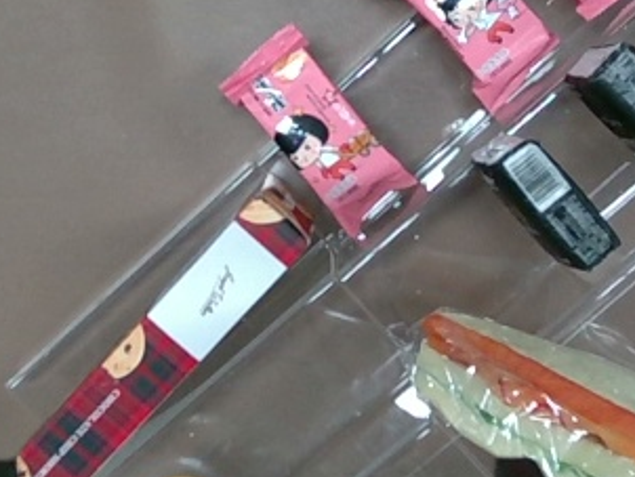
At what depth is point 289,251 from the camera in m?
0.445

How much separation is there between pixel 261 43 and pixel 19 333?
26.8 cm

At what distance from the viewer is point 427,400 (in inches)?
15.62

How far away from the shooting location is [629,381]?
36.2cm

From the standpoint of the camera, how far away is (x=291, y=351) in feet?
1.854

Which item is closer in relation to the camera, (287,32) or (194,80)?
(287,32)

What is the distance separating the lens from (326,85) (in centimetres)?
47.2

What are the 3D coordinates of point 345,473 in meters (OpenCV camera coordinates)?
(0.020, 0.163, 0.574)

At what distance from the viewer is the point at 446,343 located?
393 mm

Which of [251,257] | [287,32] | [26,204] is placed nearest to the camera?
[251,257]

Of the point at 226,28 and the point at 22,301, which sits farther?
the point at 22,301

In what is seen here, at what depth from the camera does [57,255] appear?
56.9cm

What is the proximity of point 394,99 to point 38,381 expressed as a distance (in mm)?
321

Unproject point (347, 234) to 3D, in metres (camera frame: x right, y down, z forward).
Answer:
(0.019, -0.003, 0.520)

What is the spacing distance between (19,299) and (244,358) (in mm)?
166

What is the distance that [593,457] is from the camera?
13.30 inches

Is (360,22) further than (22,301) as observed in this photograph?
No

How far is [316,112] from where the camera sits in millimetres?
475

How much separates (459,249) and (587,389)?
21.5 centimetres

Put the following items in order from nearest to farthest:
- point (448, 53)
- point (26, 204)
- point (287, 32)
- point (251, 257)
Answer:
1. point (251, 257)
2. point (287, 32)
3. point (448, 53)
4. point (26, 204)

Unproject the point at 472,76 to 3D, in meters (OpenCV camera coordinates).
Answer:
(0.092, -0.097, 0.479)

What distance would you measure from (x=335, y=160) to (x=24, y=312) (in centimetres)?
25.9

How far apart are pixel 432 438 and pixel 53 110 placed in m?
0.332
